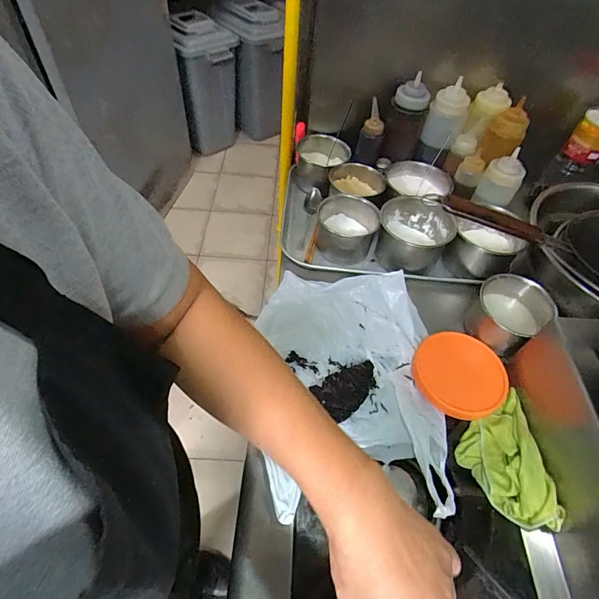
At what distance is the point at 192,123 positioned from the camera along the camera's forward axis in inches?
73.96

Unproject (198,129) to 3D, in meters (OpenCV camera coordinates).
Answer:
(-0.492, -0.833, 1.897)

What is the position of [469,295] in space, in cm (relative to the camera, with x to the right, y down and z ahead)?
(32.5, -0.7, 74.0)

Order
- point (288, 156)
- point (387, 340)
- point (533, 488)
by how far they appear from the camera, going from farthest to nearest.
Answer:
1. point (288, 156)
2. point (387, 340)
3. point (533, 488)

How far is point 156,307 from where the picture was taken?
0.280 metres

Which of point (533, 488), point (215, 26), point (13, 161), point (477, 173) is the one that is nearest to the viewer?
point (13, 161)

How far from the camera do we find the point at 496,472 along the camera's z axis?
53.1 centimetres

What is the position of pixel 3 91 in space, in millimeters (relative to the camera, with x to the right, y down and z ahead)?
(-131, -92, 173)

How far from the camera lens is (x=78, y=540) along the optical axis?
0.673ft

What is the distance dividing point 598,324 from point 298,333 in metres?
0.417

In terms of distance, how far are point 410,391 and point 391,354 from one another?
6.9 cm

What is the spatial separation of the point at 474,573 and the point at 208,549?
0.865 metres

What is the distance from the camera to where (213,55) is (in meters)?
1.621

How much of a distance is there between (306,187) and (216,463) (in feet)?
2.944

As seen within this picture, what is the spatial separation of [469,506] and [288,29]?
2.972 ft

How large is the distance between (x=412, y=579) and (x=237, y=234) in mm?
1674

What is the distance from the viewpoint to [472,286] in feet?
2.405

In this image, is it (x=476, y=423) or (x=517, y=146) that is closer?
(x=476, y=423)

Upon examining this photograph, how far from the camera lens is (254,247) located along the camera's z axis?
5.813 feet

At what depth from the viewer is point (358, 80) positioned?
906 mm

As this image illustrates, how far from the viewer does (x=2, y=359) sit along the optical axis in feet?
0.528

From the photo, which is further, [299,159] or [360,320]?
[299,159]
